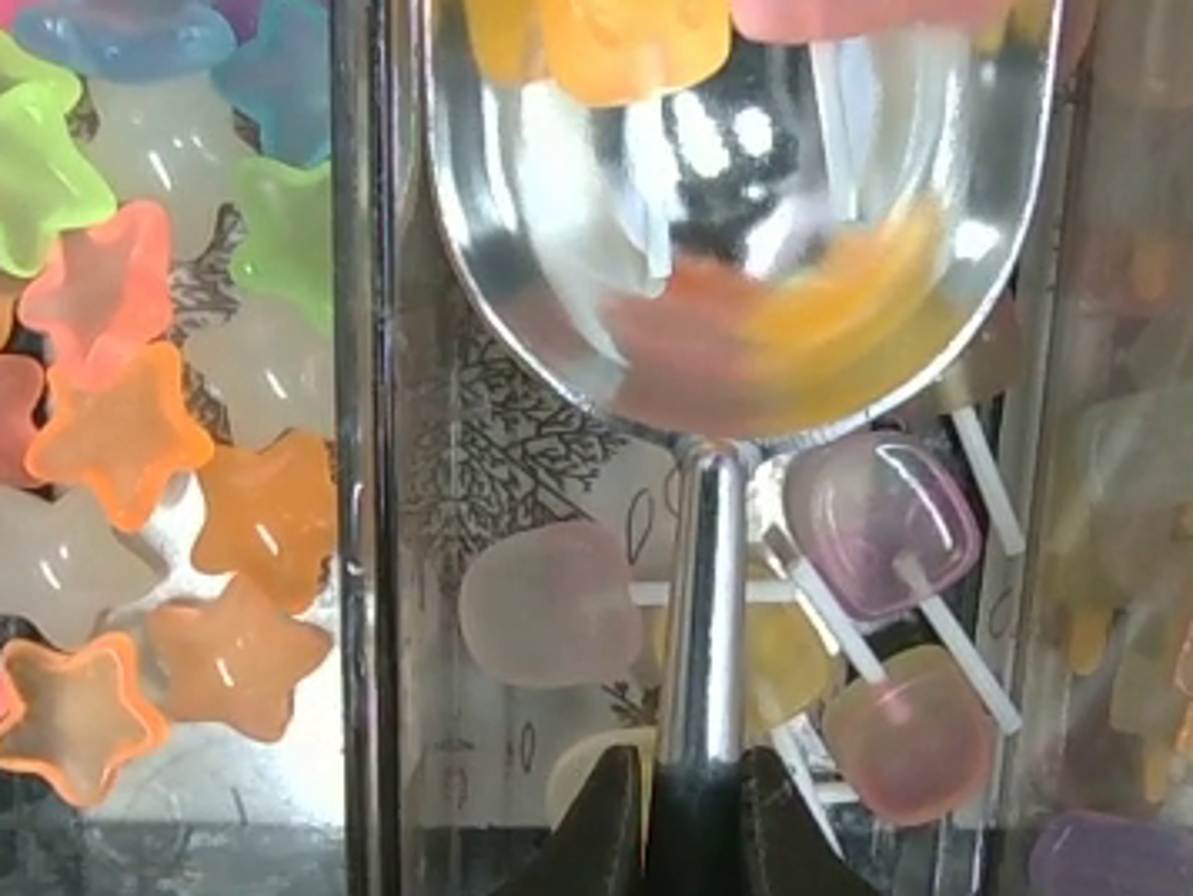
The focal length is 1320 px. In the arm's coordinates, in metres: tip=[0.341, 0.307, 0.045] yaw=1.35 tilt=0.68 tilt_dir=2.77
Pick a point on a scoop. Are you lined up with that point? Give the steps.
Scoop: pixel (649, 242)
Going straight down, the gripper lands at: (694, 778)
Gap right in the picture ≈ -0.007 m
Gap up in the picture ≈ 0.057 m
Picture right, in the arm's axes = (cos(yaw), sin(yaw)) = (cos(1.35), sin(1.35)) = (0.219, 0.976)
Picture up, in the arm's axes = (-sin(yaw), cos(yaw)) = (-0.976, 0.219)
Move = gap right × picture right + gap up × picture up = -0.007 × (0.219, 0.976) + 0.057 × (-0.976, 0.219) = (-0.057, 0.006) m
Target = tip + move = (0.341, 0.307) + (-0.057, 0.006) = (0.284, 0.313) m
Distance to move = √((-0.057)² + 0.006²) = 0.057 m
Lined up (within 0.02 m)? 0.057 ≥ 0.02, so no
